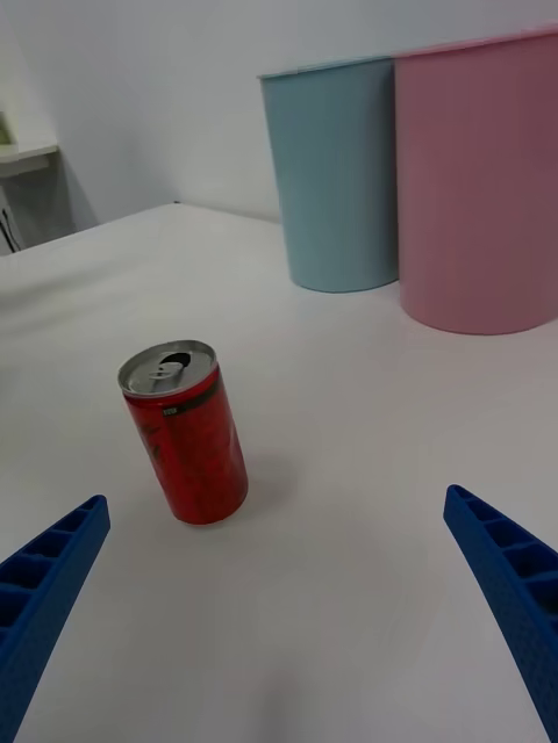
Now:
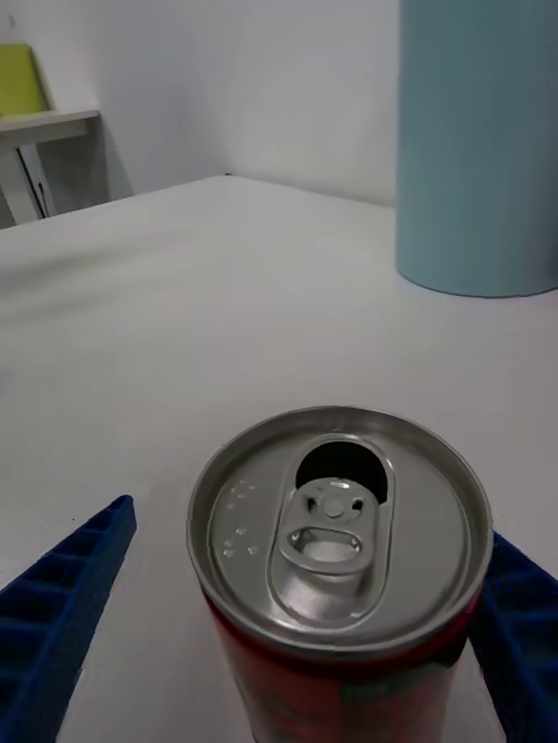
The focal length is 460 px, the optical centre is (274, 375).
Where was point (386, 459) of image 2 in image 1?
[194, 357]
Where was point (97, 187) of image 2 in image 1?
[60, 213]
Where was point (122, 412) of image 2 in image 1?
[98, 384]
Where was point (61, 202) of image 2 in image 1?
[25, 226]
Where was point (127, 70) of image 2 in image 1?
[82, 112]
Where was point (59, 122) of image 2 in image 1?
[22, 158]
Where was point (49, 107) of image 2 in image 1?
[10, 141]
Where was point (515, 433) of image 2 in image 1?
[335, 373]
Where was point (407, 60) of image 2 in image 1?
[272, 141]
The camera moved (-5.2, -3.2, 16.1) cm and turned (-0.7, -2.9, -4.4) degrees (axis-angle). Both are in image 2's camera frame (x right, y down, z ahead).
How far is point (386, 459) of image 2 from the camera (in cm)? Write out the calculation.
Same point in image 1: (194, 357)
Lens distortion: small
Corrected for the turn = (194, 357) rotated by (0.7, 2.9, 4.4) degrees = (220, 346)
Shift in x = 220 - 386 = -166 px
Pixels from centre = 220 - 274 = -54 px
Depth = (focal length × move right - pixels from centre × move ahead) / shift = (460 × (-5.2) - (-54) × 16.1) / (-166) = (-2392 - (-869.4)) / (-166) = -1522.6 / (-166) = 9.2 cm
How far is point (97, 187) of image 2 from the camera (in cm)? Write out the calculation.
Same point in image 1: (60, 213)
Lens distortion: small
Corrected for the turn = (60, 213) rotated by (0.7, 2.9, 4.4) degrees = (100, 195)
Shift in y = 195 - 187 = 8 px, too small to triangulate
Depth ≈ 175.2 cm
